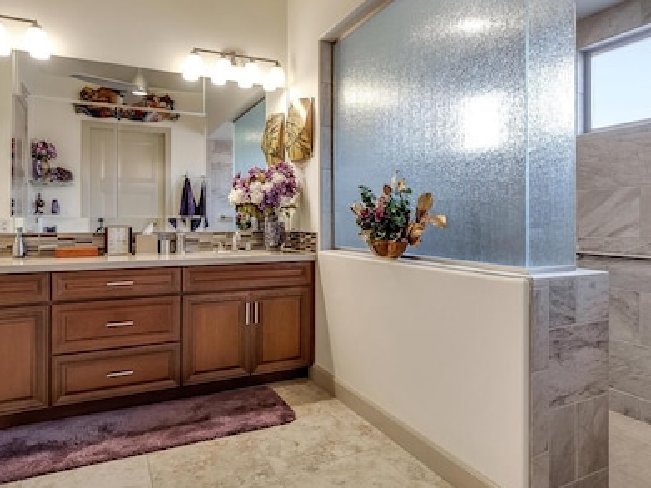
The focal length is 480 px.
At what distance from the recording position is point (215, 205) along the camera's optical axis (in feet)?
11.3

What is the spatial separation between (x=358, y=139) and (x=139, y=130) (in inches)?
59.1

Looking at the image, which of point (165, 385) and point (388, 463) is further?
point (165, 385)

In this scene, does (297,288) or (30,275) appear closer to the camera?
(30,275)

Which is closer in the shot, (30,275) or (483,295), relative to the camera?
(483,295)

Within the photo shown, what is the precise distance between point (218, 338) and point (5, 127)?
1748 millimetres

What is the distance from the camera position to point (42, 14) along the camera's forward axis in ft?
9.70

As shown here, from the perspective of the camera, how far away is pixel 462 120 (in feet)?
6.52

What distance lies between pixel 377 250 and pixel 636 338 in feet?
5.19

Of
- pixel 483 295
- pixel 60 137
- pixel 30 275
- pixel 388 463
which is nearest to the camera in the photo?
pixel 483 295

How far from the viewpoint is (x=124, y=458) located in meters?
2.20

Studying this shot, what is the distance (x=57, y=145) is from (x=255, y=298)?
1542 millimetres

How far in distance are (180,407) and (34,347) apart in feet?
2.63

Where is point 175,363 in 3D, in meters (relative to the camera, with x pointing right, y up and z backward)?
(-0.85, -0.68, -2.81)

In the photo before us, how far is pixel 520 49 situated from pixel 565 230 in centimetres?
69

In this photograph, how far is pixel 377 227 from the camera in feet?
7.51

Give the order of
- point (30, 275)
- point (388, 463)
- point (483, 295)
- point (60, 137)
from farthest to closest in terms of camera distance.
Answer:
point (60, 137)
point (30, 275)
point (388, 463)
point (483, 295)

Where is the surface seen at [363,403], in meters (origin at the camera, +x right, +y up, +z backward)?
(0.21, -0.84, -2.53)

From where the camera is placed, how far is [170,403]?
2817 millimetres

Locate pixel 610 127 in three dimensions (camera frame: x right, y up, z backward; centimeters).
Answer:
(172, 71, -275)

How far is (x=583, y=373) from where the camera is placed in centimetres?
166

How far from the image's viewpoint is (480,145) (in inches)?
74.3

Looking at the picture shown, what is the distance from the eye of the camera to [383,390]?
93.2 inches
